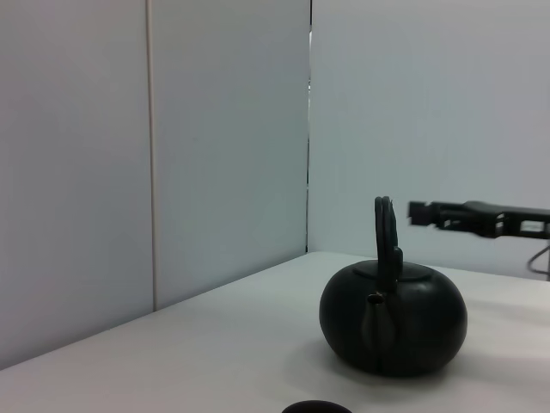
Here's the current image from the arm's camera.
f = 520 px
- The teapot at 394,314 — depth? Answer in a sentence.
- In this image, the depth of the teapot at 394,314 is roughly 43.4 cm.
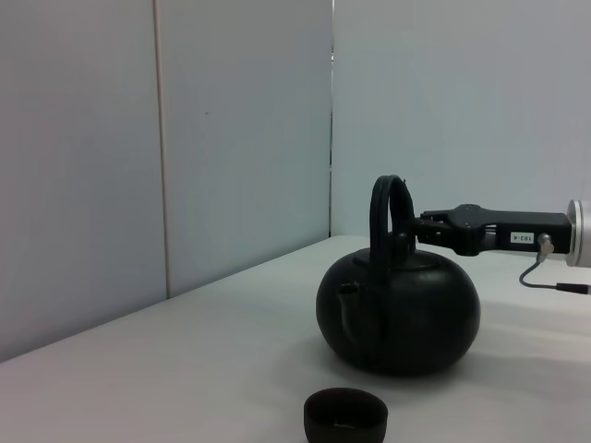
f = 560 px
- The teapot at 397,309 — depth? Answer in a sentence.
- In this image, the depth of the teapot at 397,309 is roughly 41.0 cm.
